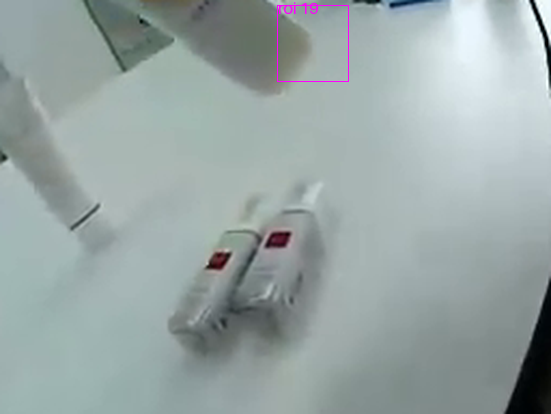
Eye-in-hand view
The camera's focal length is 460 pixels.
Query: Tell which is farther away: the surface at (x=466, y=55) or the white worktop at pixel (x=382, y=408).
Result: surface at (x=466, y=55)
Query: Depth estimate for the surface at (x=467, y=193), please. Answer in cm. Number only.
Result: 30.3
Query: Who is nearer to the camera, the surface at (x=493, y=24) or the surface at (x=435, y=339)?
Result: surface at (x=435, y=339)
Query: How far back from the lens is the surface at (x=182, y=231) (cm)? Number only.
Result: 38.4
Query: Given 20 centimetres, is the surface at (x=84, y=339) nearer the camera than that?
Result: no
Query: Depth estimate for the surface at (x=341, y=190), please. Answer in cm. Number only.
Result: 35.2
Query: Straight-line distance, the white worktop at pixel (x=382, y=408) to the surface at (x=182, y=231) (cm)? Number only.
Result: 24.3
